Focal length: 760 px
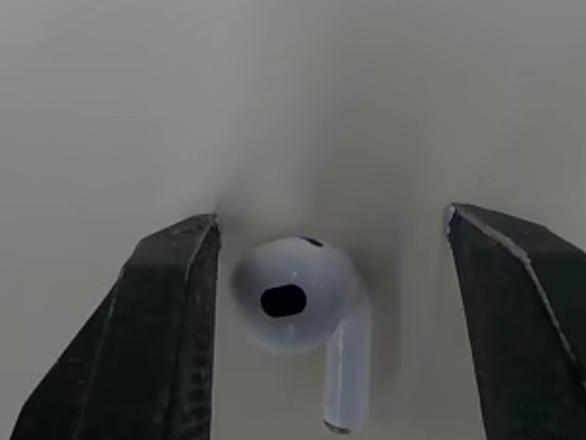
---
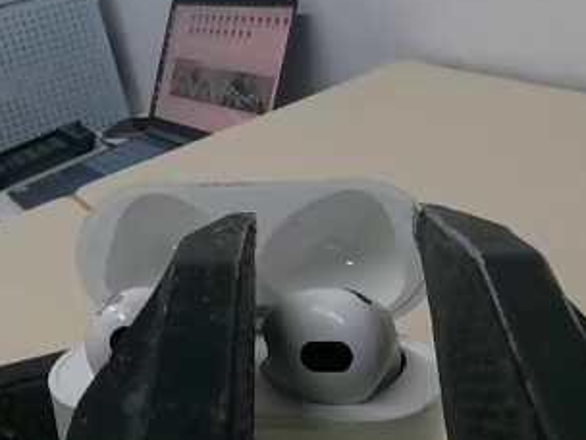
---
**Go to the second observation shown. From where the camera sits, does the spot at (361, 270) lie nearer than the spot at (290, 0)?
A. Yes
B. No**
A. Yes

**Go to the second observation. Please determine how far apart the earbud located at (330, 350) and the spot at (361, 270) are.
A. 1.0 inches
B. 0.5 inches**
B. 0.5 inches

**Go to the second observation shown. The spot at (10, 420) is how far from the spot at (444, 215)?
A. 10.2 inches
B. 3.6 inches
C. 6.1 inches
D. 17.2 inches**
B. 3.6 inches

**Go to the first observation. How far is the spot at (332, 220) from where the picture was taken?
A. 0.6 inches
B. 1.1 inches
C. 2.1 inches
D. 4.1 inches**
D. 4.1 inches

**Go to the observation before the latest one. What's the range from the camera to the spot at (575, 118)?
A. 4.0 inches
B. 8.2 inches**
A. 4.0 inches

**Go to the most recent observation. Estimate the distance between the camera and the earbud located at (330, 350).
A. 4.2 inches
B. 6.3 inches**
A. 4.2 inches

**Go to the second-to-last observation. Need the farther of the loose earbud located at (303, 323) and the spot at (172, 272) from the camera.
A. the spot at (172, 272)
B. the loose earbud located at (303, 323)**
B. the loose earbud located at (303, 323)

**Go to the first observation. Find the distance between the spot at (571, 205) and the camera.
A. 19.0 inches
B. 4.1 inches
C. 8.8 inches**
B. 4.1 inches

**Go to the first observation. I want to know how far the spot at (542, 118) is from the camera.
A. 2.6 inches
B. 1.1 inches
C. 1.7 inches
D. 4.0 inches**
D. 4.0 inches

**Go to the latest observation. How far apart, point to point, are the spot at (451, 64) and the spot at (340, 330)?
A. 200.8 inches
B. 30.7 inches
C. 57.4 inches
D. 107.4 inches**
B. 30.7 inches

